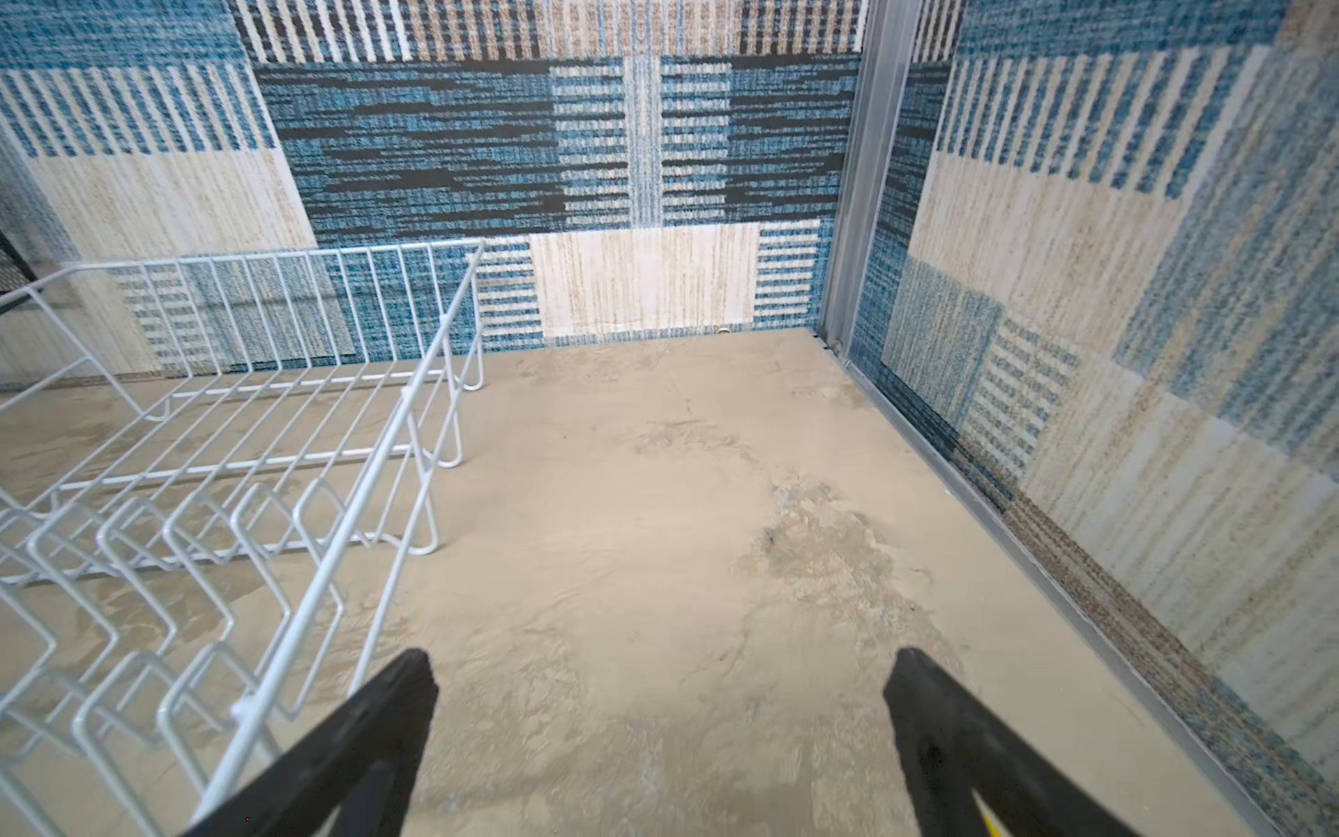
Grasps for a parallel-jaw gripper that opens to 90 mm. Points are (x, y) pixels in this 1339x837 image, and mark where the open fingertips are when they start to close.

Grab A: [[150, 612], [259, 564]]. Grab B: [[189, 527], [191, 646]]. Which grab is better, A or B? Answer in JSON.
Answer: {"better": "B", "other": "blocked"}

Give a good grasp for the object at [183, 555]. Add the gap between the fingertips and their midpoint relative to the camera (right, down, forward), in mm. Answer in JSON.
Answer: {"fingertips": [[167, 625], [239, 527]], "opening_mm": 55, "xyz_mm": [-220, 71, 226]}

